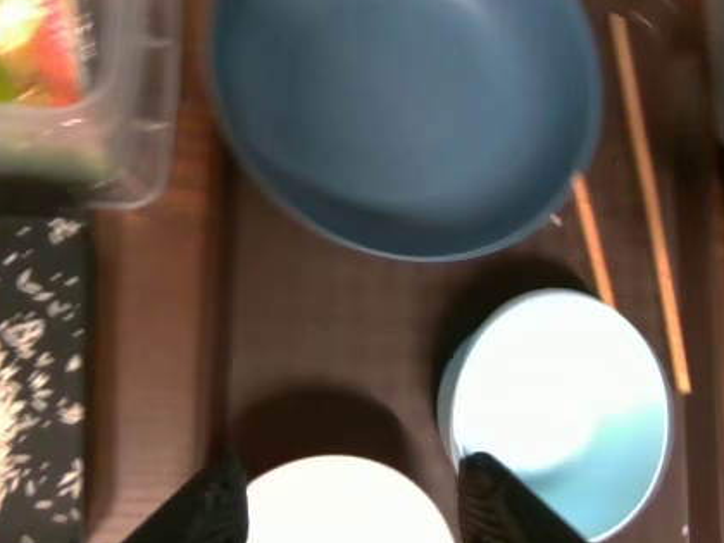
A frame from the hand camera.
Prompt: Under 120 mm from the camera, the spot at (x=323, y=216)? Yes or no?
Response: no

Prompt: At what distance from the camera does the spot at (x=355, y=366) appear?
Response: 295 mm

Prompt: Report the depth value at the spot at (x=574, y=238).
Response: 338 mm

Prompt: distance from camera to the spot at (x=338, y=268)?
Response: 300 mm

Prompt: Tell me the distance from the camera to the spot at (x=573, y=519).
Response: 269 mm

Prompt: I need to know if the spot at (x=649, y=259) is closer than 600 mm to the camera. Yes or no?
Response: yes

